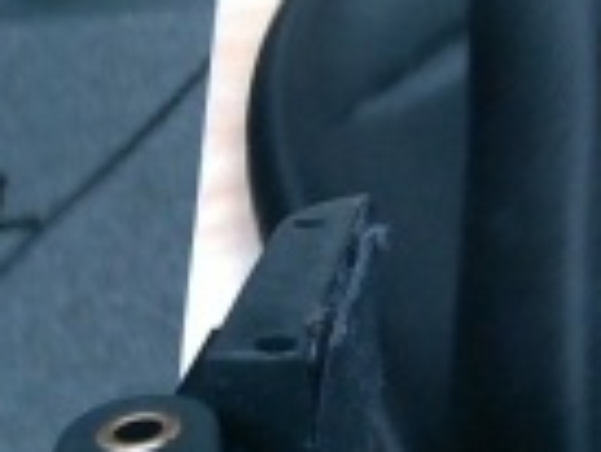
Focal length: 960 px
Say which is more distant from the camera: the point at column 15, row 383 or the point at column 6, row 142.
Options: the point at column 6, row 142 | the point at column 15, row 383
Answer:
the point at column 6, row 142
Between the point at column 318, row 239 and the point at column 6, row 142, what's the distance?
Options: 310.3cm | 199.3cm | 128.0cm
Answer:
128.0cm
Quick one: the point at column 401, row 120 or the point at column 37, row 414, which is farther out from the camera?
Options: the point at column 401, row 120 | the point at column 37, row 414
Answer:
the point at column 37, row 414
